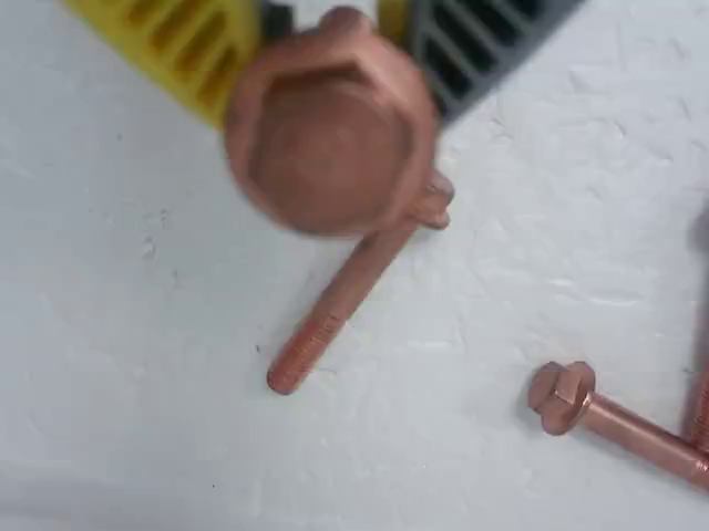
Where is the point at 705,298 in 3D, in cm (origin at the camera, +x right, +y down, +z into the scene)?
(11.5, 1.1, 16.5)

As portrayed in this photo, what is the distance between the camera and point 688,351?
0.169 meters

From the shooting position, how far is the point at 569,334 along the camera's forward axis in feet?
0.562

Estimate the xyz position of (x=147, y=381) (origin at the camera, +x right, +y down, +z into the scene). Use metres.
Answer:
(-0.075, 0.042, 0.183)

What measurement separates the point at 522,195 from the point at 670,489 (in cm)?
11.4

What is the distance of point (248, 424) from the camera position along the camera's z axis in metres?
0.183

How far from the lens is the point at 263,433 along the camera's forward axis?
0.183 metres

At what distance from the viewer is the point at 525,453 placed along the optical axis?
177 millimetres

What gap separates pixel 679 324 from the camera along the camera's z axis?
16.8 centimetres

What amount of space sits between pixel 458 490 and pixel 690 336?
9.6cm

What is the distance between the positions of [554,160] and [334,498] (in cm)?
14.1

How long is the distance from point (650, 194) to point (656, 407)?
73mm

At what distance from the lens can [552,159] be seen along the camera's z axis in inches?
6.38

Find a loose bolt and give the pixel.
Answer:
(342, 299)

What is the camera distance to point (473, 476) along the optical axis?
0.180m
